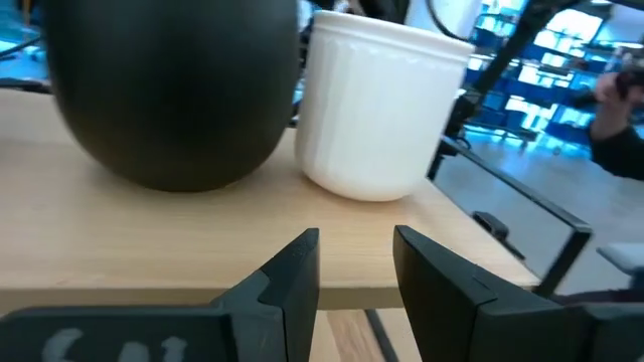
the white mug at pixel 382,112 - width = 8.0 cm.
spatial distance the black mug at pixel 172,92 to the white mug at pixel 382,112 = 9.5 cm.
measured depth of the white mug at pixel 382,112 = 16.2 cm.
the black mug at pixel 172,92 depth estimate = 12.1 cm.
